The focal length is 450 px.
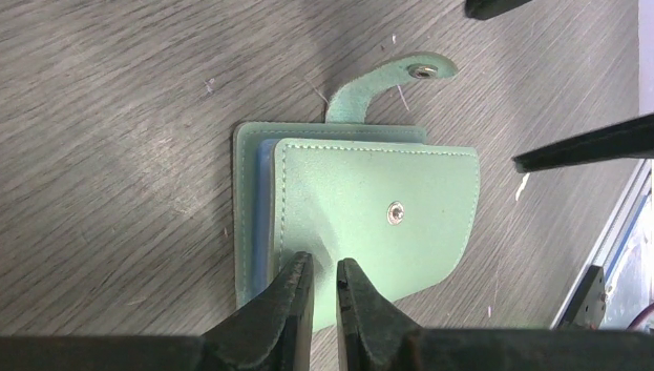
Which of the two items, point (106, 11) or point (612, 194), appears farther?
point (612, 194)

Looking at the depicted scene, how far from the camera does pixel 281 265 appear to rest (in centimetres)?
14.4

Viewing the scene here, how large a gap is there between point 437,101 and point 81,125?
16.5 cm

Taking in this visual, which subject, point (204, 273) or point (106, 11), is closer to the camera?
point (106, 11)

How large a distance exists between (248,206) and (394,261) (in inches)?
2.44

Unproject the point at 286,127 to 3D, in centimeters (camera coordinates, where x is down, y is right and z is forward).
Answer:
(-2.0, -1.4, 16.0)

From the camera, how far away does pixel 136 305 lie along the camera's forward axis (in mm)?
134

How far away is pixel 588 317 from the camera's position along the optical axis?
42.5 cm

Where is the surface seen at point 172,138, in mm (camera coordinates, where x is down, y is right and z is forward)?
(-14, -46, 137)

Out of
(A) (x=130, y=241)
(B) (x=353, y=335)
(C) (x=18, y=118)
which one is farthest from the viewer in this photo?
(A) (x=130, y=241)

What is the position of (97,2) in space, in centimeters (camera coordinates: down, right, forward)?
(-4.7, -5.9, 11.9)

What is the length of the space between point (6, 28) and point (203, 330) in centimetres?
10.1

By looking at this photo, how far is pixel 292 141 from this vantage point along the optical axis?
0.141 m

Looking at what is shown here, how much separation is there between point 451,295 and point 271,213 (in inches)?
6.39

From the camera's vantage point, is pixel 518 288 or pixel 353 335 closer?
pixel 353 335

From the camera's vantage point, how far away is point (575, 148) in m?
0.122

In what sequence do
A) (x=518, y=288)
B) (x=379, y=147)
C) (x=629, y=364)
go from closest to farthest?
1. (x=629, y=364)
2. (x=379, y=147)
3. (x=518, y=288)

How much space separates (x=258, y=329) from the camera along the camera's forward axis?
0.083 m

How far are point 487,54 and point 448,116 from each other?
0.165 ft

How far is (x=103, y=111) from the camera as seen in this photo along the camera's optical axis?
0.122 metres

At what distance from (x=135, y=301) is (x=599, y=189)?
44.4 centimetres

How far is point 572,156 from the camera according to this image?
4.86 inches

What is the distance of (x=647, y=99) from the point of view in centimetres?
51.8
